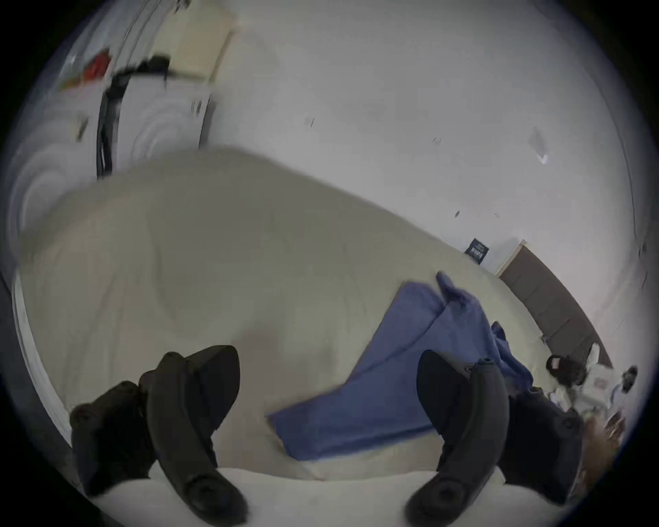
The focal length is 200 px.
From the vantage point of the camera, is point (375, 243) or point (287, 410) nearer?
point (287, 410)

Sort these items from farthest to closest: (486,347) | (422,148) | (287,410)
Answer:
1. (422,148)
2. (486,347)
3. (287,410)

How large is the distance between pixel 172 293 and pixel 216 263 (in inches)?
3.49

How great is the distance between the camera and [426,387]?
7.9 cm

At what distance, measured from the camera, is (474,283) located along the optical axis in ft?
2.195

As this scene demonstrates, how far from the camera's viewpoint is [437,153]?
81.2 cm

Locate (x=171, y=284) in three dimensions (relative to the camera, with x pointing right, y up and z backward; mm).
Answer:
(-218, -29, -209)

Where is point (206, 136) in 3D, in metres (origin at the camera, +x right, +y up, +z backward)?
(-0.776, 0.804, -0.888)

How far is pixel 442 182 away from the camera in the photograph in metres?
0.891

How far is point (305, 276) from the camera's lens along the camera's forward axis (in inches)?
13.14

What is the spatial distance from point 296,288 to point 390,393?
0.687 ft

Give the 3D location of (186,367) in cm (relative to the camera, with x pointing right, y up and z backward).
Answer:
(-5.3, -3.9, -5.3)

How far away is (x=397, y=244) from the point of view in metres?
0.621

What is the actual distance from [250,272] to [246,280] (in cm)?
1.8

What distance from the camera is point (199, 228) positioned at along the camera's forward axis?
0.312 m

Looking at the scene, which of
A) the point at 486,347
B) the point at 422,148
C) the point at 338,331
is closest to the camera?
the point at 338,331

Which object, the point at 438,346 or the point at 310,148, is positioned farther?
the point at 310,148

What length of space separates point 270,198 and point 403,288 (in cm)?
42.4

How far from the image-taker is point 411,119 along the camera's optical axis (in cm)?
74.3

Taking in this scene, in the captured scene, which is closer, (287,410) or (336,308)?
(287,410)

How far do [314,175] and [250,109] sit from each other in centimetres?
55.6

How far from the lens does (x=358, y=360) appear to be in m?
0.244

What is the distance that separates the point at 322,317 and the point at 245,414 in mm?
171
